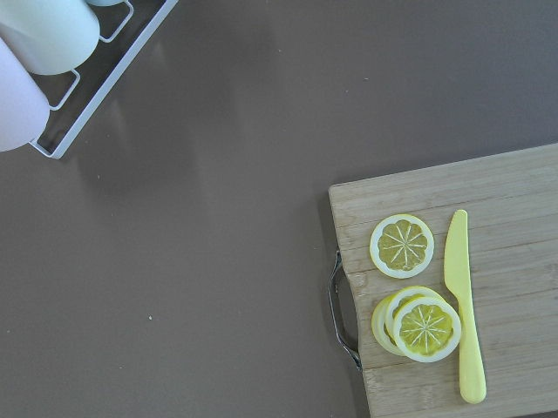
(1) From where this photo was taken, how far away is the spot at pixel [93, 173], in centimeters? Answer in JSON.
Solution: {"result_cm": 41.9}
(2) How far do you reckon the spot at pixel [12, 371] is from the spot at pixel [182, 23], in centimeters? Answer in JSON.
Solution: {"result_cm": 40.2}
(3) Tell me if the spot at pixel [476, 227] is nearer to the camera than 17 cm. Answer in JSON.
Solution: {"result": false}
